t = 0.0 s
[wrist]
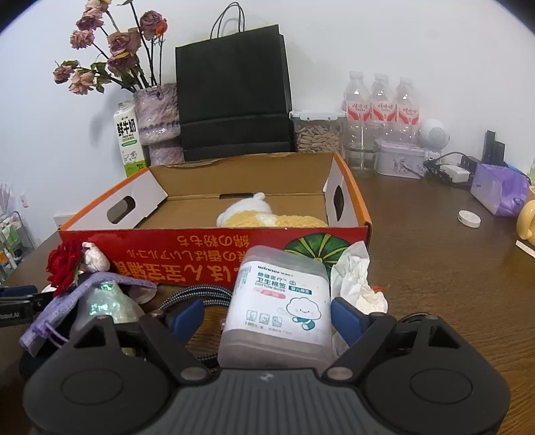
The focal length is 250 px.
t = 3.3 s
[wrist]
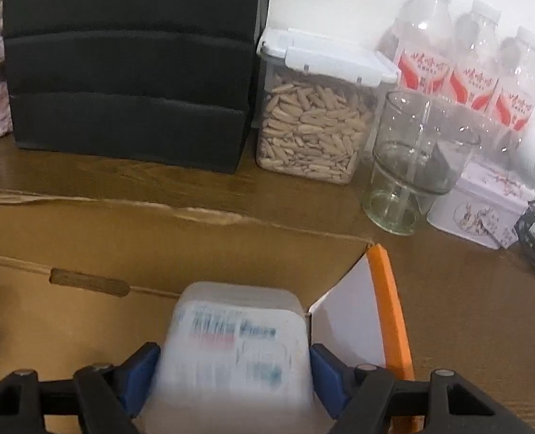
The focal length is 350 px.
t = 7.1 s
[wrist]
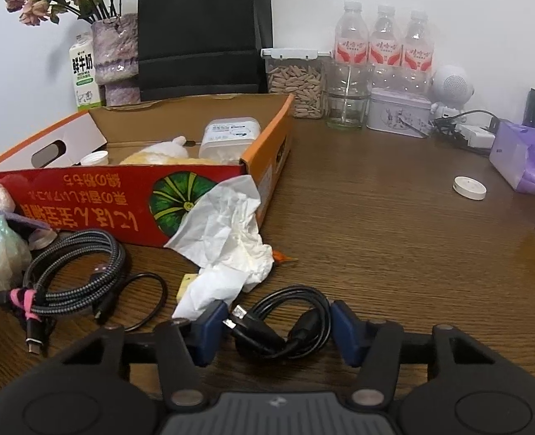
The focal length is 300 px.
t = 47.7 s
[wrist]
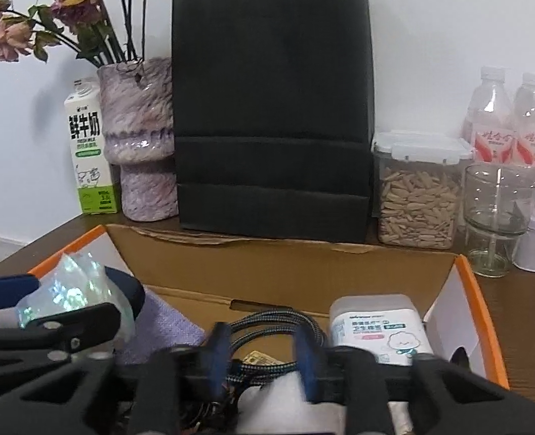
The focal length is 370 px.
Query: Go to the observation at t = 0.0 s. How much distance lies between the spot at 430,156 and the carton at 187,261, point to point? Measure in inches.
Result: 22.6 in
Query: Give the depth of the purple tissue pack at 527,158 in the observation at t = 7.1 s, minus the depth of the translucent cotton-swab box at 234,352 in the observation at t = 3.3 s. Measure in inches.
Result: 6.3 in
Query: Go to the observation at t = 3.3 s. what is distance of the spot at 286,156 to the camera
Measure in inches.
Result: 12.9 in
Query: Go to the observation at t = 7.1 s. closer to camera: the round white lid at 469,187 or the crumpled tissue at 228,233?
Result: the crumpled tissue
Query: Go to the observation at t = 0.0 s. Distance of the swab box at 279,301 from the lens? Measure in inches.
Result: 5.5 in
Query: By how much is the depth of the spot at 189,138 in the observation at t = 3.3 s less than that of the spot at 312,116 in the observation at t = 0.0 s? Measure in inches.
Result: 5.6 in
